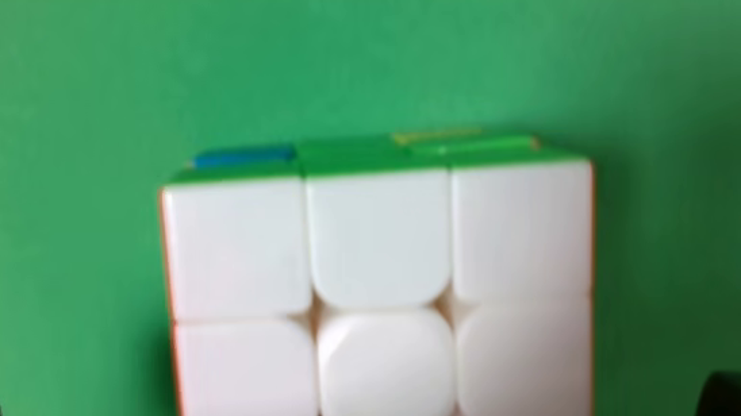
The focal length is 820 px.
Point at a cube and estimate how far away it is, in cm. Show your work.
Location: (383, 349)
Edges: (173, 356), (591, 336)
Size in pixels = √((591 − 173)² + (356 − 336)²) = 418 px
True size ≈ 6.1 cm
Depth = focal length × true size ÷ size in pixels = 820 × 6.1 ÷ 418 = 12.0 cm
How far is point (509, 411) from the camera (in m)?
0.123
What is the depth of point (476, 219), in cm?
11.8
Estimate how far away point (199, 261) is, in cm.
11.7
